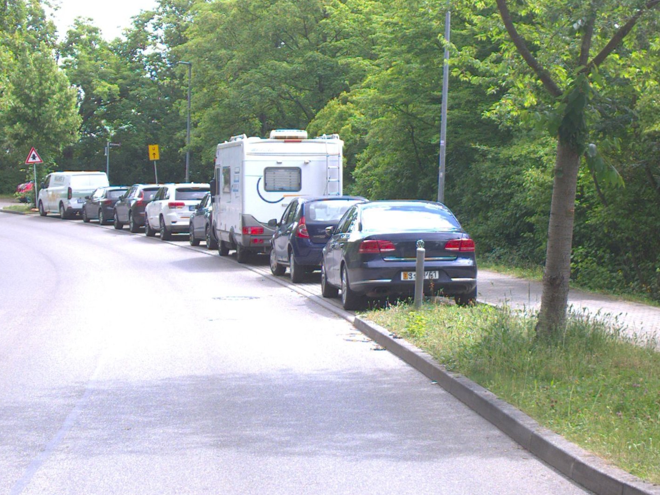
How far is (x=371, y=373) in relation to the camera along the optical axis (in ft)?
47.3

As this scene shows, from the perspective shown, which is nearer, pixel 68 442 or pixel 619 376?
pixel 68 442

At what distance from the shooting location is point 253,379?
14.0 metres

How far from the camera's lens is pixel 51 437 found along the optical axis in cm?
1059

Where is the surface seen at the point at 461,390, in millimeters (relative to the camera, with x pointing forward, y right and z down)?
(12641, 1038, 1119)

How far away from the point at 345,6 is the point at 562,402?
4724cm

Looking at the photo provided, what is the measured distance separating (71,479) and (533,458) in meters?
2.78

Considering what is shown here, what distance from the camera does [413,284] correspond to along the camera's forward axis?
20780 mm

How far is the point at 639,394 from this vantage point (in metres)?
11.8

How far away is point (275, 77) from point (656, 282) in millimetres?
33005

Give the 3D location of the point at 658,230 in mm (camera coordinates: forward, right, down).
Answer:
(27478, 5614, -295)

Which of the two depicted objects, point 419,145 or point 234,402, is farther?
point 419,145

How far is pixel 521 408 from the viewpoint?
11.0m

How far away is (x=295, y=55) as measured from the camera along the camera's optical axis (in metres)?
59.9

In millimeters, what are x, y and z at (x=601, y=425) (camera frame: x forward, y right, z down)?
(9904, 1673, 1087)

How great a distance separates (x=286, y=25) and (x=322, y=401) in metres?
47.8

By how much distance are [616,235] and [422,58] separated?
16270mm

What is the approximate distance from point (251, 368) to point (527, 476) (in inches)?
241

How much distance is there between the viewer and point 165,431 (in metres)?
10.9

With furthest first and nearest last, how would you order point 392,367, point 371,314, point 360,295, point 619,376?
1. point 360,295
2. point 371,314
3. point 392,367
4. point 619,376

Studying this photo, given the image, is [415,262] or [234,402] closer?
[234,402]

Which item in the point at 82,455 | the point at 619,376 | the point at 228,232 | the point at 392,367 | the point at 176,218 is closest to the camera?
the point at 82,455

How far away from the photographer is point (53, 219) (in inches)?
2524
